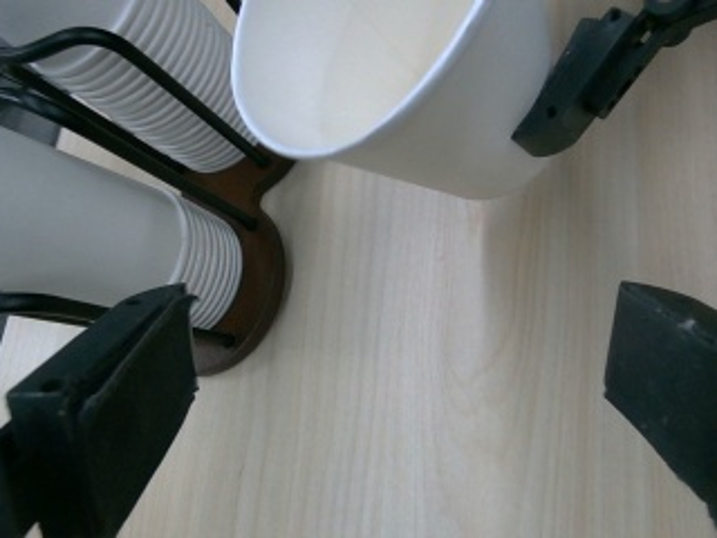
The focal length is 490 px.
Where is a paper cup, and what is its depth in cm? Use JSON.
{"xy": [384, 84], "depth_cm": 15.3}
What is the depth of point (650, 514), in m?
0.170
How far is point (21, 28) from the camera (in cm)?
18.6
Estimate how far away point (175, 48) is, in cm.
21.9
